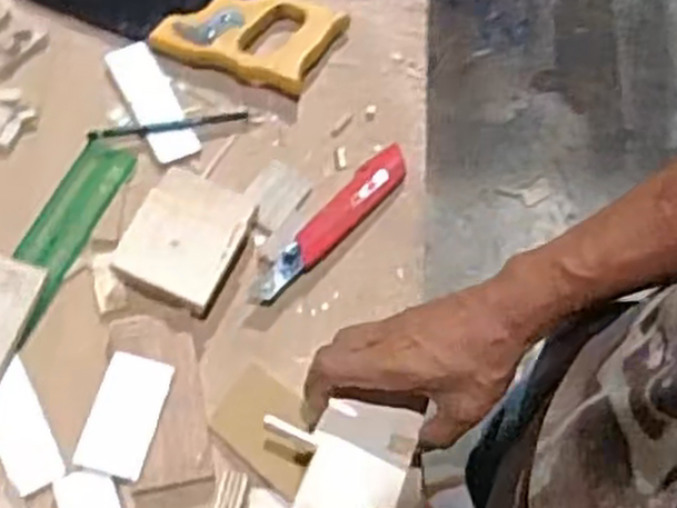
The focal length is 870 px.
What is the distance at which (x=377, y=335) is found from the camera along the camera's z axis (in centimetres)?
55.3

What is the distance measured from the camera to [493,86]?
5.590 feet

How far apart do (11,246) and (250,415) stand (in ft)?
0.799

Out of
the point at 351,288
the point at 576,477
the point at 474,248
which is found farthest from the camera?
the point at 474,248

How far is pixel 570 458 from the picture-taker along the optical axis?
0.394 m

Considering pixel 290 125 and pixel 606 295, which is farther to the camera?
pixel 290 125

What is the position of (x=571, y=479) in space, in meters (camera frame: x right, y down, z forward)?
(0.105, 0.102, 0.390)

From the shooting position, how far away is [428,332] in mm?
534

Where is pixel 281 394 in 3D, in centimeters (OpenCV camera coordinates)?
(-4.1, 10.2, 63.5)

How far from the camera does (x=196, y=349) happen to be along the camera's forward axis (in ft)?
2.122

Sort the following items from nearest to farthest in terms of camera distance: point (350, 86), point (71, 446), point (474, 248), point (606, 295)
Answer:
point (606, 295) → point (71, 446) → point (350, 86) → point (474, 248)

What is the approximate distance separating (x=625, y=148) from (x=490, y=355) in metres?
1.240

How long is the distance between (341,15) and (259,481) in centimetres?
40.9

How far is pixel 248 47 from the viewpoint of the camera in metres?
0.748

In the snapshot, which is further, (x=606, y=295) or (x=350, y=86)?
(x=350, y=86)

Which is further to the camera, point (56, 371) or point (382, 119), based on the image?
point (382, 119)

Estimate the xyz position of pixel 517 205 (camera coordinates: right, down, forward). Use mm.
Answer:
(327, -89, 1585)

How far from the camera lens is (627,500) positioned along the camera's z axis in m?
0.358

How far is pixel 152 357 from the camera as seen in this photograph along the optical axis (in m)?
0.638

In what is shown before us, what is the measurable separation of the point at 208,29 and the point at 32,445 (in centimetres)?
36.4

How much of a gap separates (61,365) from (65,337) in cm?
2.1

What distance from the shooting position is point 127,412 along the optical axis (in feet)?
2.037

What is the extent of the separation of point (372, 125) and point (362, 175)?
0.062 meters
